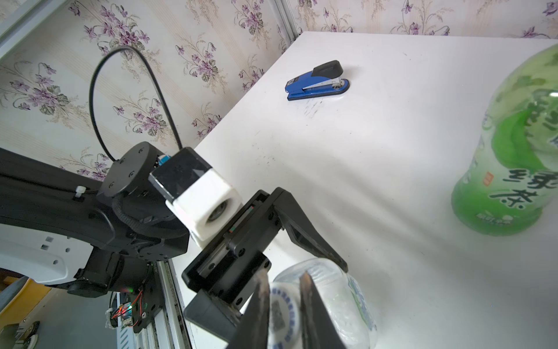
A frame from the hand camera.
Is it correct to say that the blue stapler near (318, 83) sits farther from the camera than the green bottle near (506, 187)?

yes

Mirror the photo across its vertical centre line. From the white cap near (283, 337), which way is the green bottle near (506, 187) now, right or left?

left

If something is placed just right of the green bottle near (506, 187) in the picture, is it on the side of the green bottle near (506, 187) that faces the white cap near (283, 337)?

no

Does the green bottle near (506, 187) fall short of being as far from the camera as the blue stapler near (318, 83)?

yes

